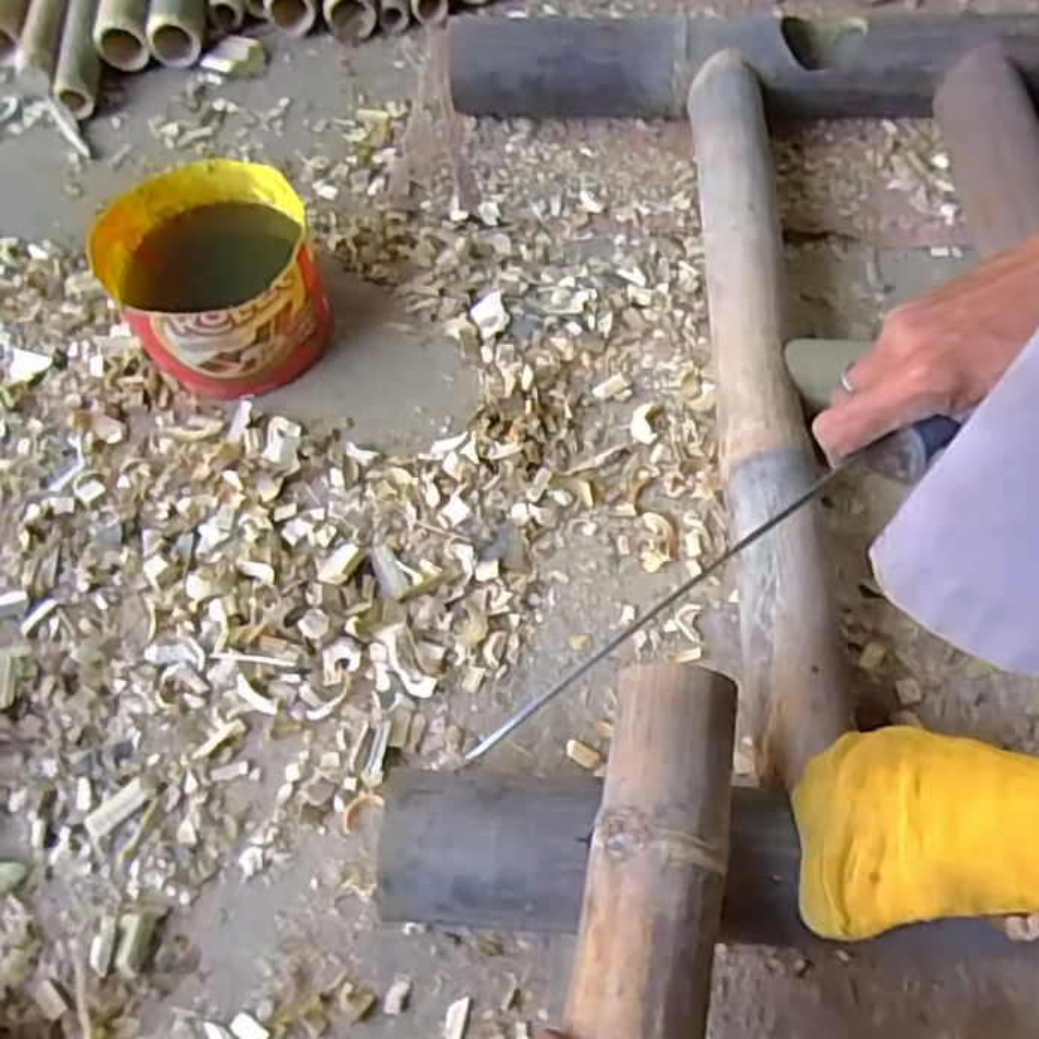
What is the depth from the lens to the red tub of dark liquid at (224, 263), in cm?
67.4
